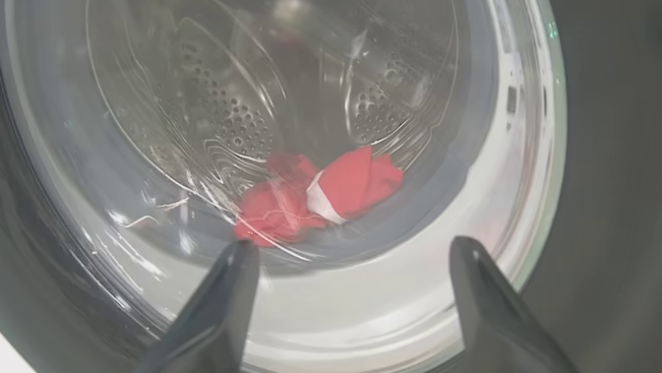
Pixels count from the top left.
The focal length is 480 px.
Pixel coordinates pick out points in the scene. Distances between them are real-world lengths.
how far between the spot at (140,13) and the spot at (118,34)
Roughly is fine. Answer in a sentence.
Answer:
The distance from the spot at (140,13) to the spot at (118,34) is 2 centimeters.
please estimate depth for the spot at (30,80)
Roughly is fine. Answer in a sentence.
Answer:
The spot at (30,80) appears at a camera distance of 32 centimeters.
If you measured straight from the spot at (56,48) to the spot at (30,80) with a ruler, what would you get? Roughly is fine. Answer in a sentence.
Answer:
Taking depth into account, the spot at (56,48) and the spot at (30,80) are 3 centimeters apart.
